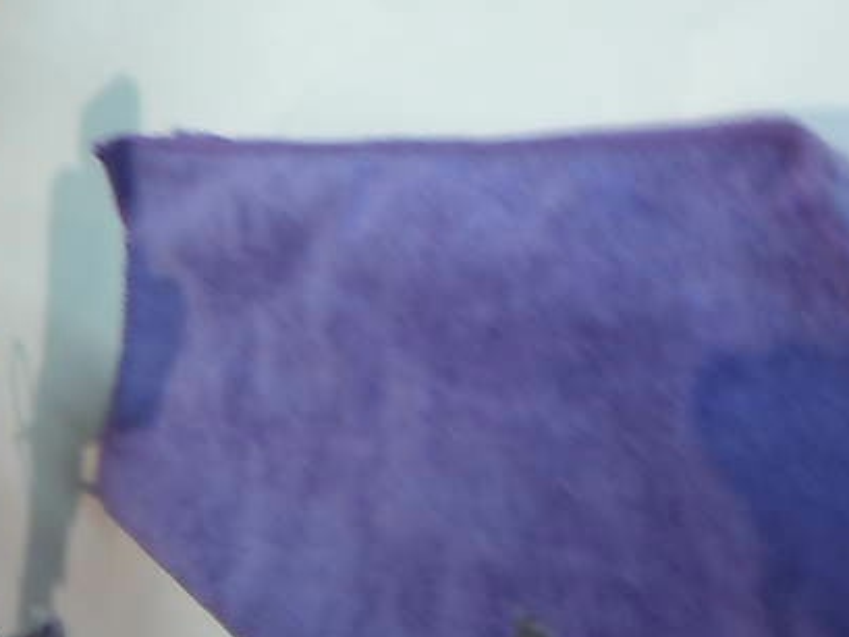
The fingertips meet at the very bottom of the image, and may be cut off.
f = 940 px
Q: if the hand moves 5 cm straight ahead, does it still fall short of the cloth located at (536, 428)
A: Yes
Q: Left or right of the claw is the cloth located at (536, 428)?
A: Right
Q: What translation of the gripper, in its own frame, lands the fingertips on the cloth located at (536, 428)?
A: 3.9 cm right / 5.0 cm down / 8.6 cm forward
